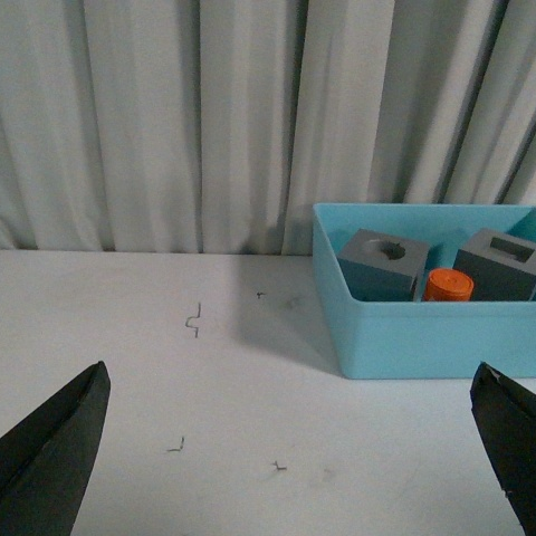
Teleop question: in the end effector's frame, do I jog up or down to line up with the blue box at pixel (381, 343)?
Down

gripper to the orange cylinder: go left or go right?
right

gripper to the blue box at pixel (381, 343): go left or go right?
right

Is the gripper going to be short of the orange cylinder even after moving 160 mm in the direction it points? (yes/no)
Yes

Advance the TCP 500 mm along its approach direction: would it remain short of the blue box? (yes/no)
No

